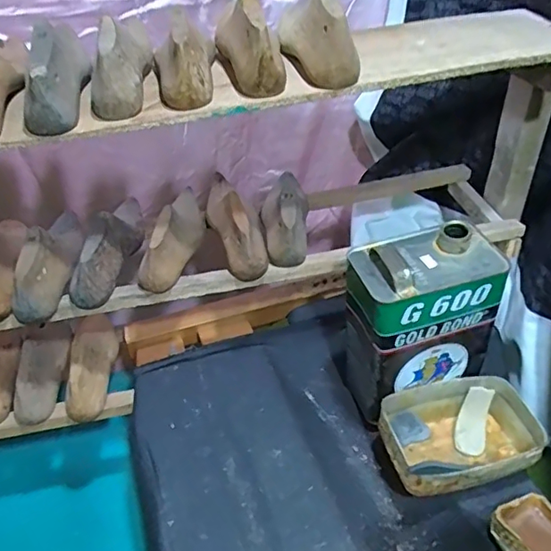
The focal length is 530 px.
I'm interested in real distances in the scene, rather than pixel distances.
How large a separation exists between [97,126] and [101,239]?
6.97 inches

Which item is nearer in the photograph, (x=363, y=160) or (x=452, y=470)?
(x=452, y=470)

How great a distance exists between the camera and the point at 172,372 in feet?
2.724

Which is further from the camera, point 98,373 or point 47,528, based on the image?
point 47,528

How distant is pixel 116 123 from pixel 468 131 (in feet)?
2.282

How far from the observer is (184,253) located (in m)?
0.735

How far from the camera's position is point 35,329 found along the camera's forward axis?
91.4cm

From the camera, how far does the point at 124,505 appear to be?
934mm

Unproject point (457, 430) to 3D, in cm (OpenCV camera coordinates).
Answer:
(24.2, 20.8, 71.3)

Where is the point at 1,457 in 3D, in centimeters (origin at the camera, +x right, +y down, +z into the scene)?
(-55.1, 36.6, 103.8)

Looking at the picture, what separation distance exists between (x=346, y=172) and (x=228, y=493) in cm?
83.2

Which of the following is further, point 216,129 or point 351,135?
point 351,135

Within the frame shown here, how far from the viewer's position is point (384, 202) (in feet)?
3.498

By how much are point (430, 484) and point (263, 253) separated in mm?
355

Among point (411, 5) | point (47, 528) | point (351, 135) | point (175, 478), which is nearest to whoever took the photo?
point (175, 478)

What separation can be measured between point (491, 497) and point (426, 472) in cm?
11.2

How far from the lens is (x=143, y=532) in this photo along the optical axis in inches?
34.88

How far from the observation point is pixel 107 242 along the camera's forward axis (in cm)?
71.1

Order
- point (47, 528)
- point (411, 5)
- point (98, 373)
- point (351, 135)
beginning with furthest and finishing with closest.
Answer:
point (351, 135) > point (411, 5) > point (47, 528) > point (98, 373)

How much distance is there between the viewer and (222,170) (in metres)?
1.178

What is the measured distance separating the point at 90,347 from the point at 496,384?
1.986ft

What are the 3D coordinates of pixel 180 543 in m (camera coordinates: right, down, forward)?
(-0.112, 0.317, 0.615)

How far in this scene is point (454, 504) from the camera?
2.120 feet
